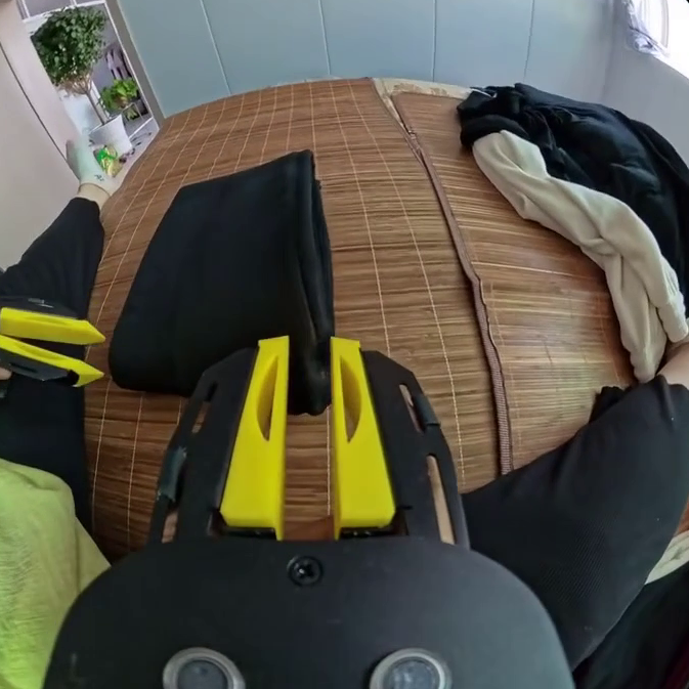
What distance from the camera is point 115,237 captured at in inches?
17.92

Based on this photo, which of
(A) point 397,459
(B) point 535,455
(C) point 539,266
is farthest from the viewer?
(C) point 539,266

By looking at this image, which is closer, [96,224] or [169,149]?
[96,224]

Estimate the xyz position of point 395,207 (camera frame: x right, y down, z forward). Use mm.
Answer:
(86, -220, 432)

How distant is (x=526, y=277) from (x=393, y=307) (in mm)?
206

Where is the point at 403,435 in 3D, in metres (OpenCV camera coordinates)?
(0.017, 0.026, 0.080)

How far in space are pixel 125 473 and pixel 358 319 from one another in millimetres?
351

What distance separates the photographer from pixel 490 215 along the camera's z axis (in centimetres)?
42.2

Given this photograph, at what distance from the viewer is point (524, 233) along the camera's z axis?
405mm

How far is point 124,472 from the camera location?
26.5 cm

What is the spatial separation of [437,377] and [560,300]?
0.764 ft

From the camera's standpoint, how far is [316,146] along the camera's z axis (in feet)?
1.788

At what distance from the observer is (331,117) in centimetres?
63.3

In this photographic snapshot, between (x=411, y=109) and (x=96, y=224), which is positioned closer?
(x=96, y=224)

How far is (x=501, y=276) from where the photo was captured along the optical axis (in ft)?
1.174

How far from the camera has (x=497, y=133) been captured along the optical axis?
445 mm

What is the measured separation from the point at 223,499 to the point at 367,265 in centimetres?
35.6

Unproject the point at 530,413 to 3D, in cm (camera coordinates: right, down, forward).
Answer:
(21.0, 7.4, 28.0)

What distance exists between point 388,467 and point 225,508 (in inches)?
1.67

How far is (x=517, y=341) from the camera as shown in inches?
12.49

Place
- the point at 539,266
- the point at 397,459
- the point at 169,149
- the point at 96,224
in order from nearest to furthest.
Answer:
the point at 397,459, the point at 539,266, the point at 96,224, the point at 169,149

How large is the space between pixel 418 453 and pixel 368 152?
621 millimetres

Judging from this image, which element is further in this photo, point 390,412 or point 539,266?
point 539,266
